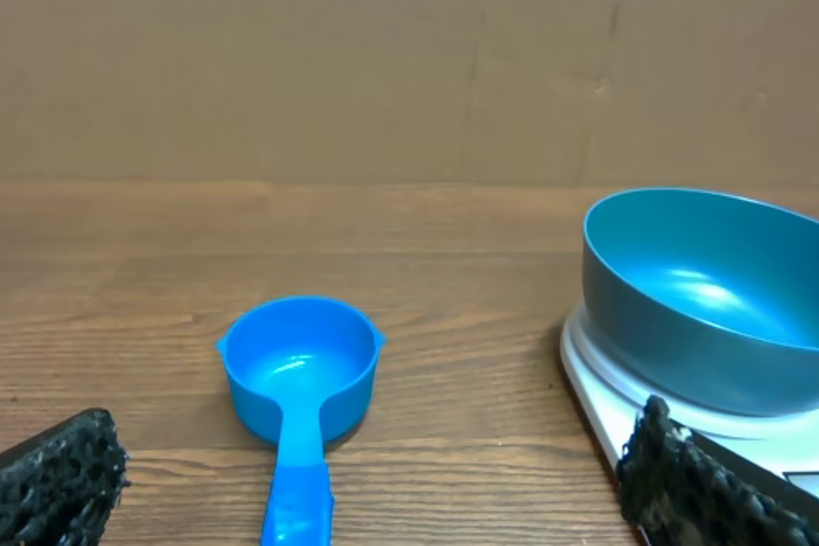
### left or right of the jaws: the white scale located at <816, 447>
Right

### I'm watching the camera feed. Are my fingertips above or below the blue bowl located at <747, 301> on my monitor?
Below

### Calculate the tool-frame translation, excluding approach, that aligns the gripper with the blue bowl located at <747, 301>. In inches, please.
Right by 9.6in, then down by 4.5in

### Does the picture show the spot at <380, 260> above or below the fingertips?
Above

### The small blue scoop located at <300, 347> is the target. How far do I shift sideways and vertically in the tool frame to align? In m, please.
Left by 0.054m, then down by 0.135m

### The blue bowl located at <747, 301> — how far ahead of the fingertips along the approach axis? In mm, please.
235mm

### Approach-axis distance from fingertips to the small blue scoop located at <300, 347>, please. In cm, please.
21.1cm

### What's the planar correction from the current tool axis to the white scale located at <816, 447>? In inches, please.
Right by 9.1in, then down by 5.8in

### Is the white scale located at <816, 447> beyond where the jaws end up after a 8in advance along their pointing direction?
No

